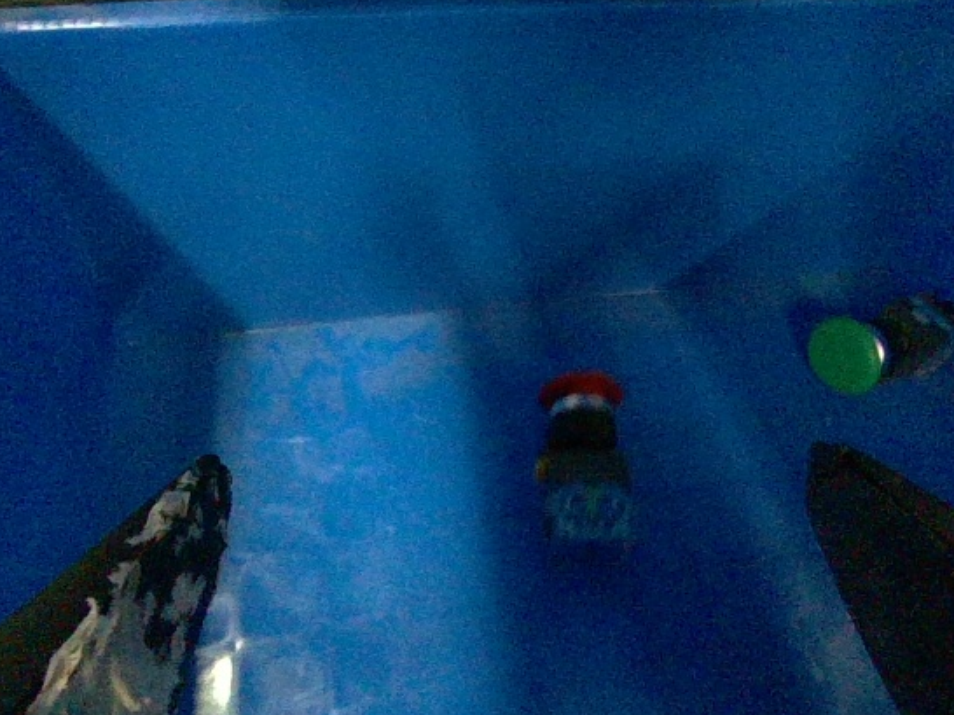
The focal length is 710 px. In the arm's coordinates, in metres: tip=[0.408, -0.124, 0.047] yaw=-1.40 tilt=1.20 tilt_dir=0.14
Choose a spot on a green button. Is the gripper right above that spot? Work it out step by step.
Green button: pixel (844, 348)
Going straight down, the gripper lands at: (454, 706)
Error right in the image ≈ 0.184 m
Error up in the image ≈ 0.145 m
Image right, in the arm's axes = (cos(yaw), sin(yaw)) = (cos(-1.40), sin(-1.40)) = (0.170, -0.985)
Image up, in the arm's axes = (-sin(yaw), cos(yaw)) = (0.985, 0.170)
Move = error right * image right + error up * image up = 0.184 * (0.170, -0.985) + 0.145 * (0.985, 0.170) = (0.174, -0.157) m
Goal = tip + move = (0.408, -0.124) + (0.174, -0.157) = (0.582, -0.281) m
Length of the move = sqrt(0.174^2 + (-0.157)^2) = 0.234 m
Lined up (within 0.02 m)? 0.234 >= 0.02, so no
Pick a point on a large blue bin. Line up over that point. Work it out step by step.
Large blue bin: pixel (301, 238)
Going straight down, the gripper lands at: (454, 706)
Error right in the image ≈ -0.070 m
Error up in the image ≈ 0.181 m
Image right, in the arm's axes = (cos(yaw), sin(yaw)) = (cos(-1.40), sin(-1.40)) = (0.170, -0.985)
Image up, in the arm's axes = (-sin(yaw), cos(yaw)) = (0.985, 0.170)
Move = error right * image right + error up * image up = -0.070 * (0.170, -0.985) + 0.181 * (0.985, 0.170) = (0.166, 0.100) m
Goal = tip + move = (0.408, -0.124) + (0.166, 0.100) = (0.574, -0.024) m
Length of the move = sqrt(0.166^2 + 0.100^2) = 0.194 m
Lined up to begin with (within 0.02 m)? 0.194 >= 0.02, so no
